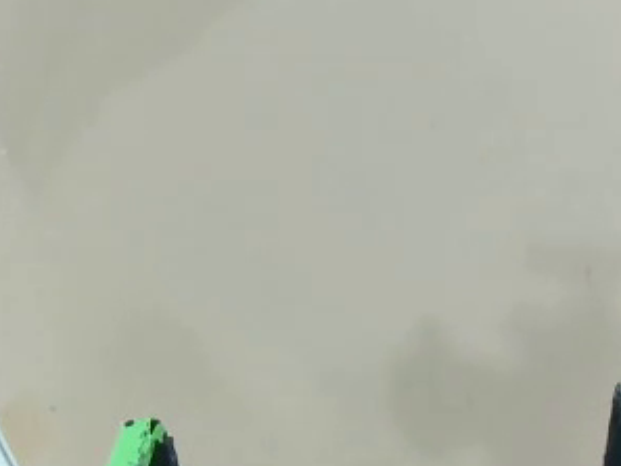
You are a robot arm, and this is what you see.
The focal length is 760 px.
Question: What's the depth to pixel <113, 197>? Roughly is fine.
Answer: 51 cm

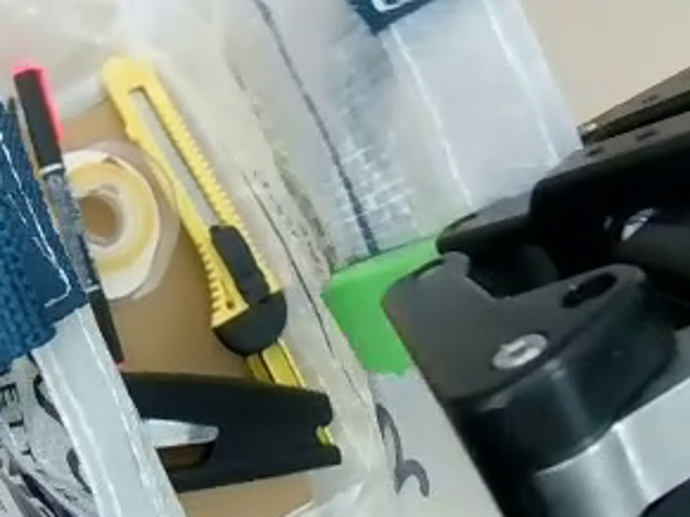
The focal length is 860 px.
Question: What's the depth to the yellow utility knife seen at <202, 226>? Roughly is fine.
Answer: 38 cm

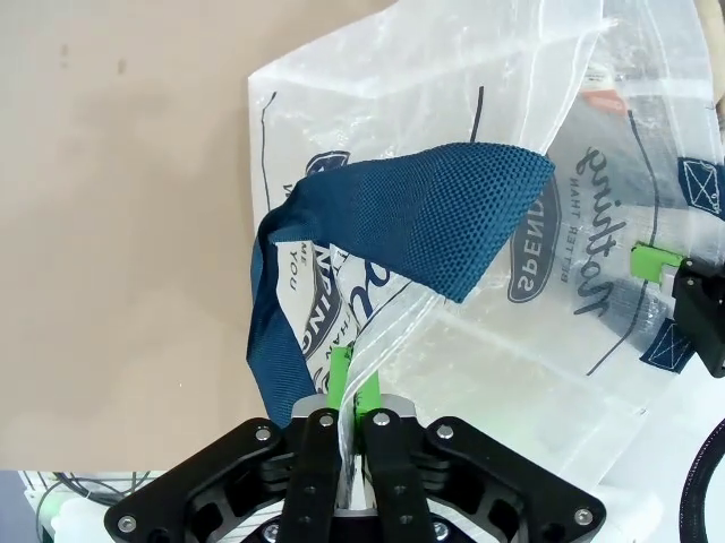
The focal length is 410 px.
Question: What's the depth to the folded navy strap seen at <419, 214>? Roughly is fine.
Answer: 11 cm

